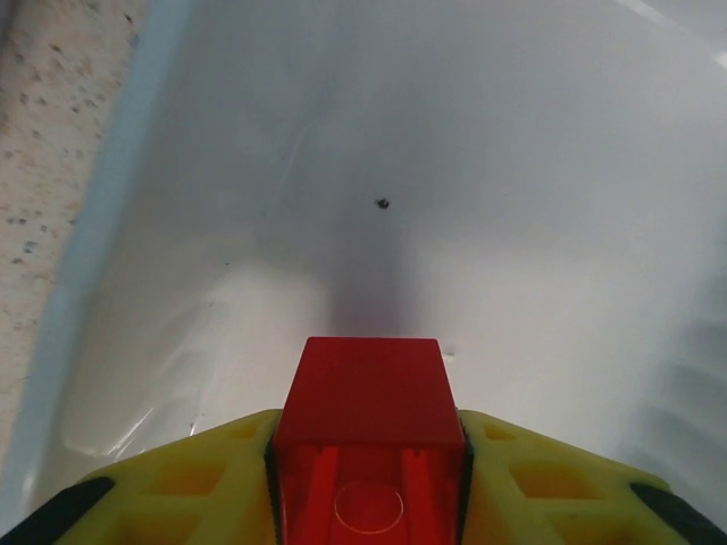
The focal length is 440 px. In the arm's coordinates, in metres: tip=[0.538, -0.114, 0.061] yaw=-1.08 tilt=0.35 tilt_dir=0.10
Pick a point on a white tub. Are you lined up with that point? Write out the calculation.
White tub: at (539, 139)
Spot straight below the gripper: (369, 434)
Gap right in the picture ~ 0.053 m
Gap up in the picture ~ 0.066 m
Picture right, in the arm's axes = (cos(yaw), sin(yaw)) = (cos(-1.08), sin(-1.08)) = (0.471, -0.882)
Picture up, in the arm's axes = (-sin(yaw), cos(yaw)) = (0.882, 0.471)
Move = gap right * picture right + gap up * picture up = 0.053 * (0.471, -0.882) + 0.066 * (0.882, 0.471) = (0.083, -0.016) m
Goal = tip + move = (0.538, -0.114) + (0.083, -0.016) = (0.621, -0.130) m
Distance to move = sqrt(0.083**2 + (-0.016)**2) = 0.085 m
Lined up (within 0.02 m)? 0.085 >= 0.02, so no
